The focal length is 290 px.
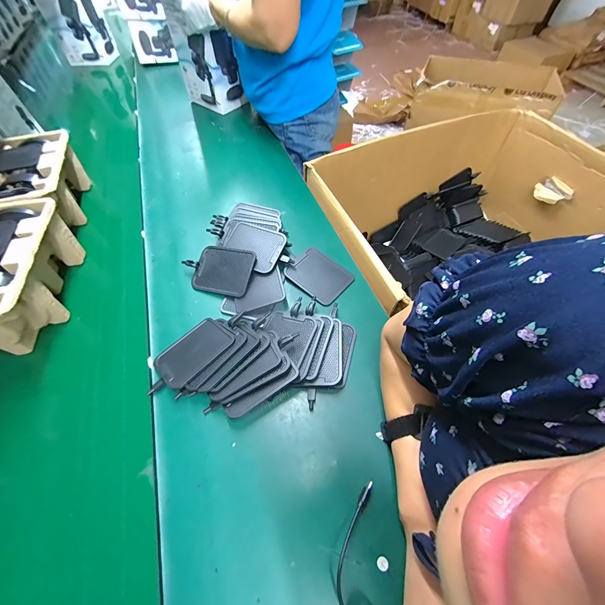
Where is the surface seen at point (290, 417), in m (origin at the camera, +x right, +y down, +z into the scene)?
(-0.015, 0.144, 0.360)

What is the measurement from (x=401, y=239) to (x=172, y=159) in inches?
25.33

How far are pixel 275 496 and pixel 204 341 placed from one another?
0.210 meters

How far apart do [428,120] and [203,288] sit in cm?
158.4

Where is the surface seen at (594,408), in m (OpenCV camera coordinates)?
(0.126, 0.046, 0.123)

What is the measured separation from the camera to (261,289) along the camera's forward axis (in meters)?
0.451

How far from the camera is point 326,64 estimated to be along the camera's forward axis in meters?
0.645

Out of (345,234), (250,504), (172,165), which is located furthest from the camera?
(172,165)

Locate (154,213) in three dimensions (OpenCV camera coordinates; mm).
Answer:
(-298, -179, 574)

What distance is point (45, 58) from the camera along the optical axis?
1569mm

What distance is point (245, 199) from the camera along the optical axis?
60.4cm

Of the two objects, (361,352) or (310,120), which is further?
(310,120)

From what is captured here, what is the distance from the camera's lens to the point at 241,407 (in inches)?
13.29

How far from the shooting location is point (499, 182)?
2.731 ft

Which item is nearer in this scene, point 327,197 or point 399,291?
point 399,291

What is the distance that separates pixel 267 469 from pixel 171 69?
1.389 meters

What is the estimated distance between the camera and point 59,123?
56.79 inches

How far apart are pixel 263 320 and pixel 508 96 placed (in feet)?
5.424

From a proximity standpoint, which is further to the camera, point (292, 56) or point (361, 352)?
point (292, 56)

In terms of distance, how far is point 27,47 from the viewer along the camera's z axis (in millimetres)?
1309

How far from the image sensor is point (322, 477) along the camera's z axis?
1.066 ft

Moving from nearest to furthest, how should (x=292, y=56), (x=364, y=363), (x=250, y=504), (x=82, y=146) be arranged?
(x=250, y=504) → (x=364, y=363) → (x=292, y=56) → (x=82, y=146)

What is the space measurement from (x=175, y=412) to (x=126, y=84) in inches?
55.53
